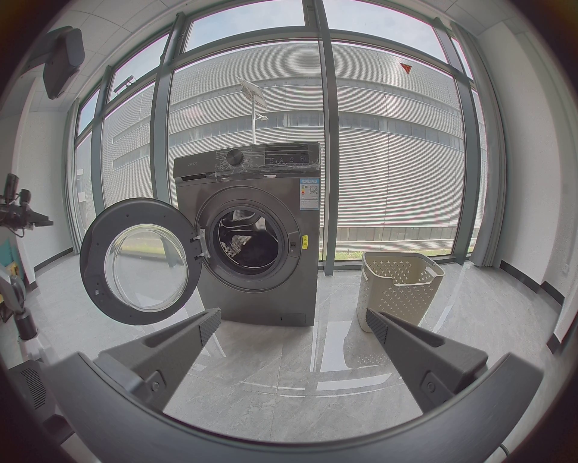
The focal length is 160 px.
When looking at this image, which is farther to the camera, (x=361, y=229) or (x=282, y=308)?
(x=361, y=229)

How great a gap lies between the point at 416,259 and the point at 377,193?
59.3 cm

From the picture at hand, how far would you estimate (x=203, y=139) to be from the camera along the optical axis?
3.614 feet

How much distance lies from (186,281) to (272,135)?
1107mm

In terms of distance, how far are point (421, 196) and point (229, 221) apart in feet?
4.878

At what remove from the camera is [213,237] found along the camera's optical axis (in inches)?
24.35

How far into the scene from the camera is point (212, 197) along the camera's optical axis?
0.560m

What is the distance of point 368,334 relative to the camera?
64.6 cm

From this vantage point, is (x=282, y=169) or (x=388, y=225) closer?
(x=282, y=169)

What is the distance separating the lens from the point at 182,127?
3.500 ft

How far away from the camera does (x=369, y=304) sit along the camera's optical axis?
0.616 metres

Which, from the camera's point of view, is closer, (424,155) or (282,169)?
(282,169)

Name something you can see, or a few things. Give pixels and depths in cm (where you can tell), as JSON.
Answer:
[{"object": "machine", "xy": [253, 229]}, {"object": "basket", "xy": [398, 289], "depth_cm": 54.9}]

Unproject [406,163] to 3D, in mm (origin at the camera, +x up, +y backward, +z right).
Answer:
(537, -1008, 926)

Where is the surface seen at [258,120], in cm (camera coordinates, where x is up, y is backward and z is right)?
(85.4, -104.1, -24.1)

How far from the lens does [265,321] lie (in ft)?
2.373

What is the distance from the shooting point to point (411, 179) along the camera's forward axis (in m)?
1.047

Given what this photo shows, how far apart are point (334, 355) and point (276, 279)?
1.420 feet
